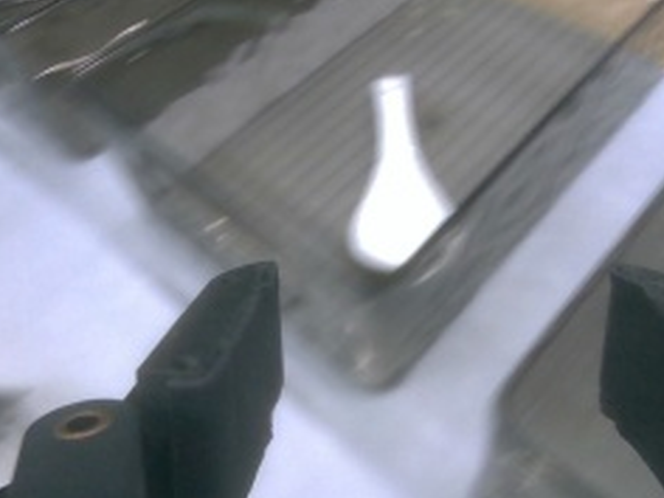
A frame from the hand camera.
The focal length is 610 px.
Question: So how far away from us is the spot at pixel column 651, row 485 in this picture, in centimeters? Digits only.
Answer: 20.1

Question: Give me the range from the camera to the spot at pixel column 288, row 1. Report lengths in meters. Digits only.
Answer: 0.360

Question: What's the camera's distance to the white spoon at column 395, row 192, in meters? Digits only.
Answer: 0.268

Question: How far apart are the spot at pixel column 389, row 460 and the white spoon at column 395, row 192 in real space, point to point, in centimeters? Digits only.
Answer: 11.3

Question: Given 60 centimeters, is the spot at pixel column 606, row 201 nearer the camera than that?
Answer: Yes

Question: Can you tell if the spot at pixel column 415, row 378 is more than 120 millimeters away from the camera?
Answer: Yes

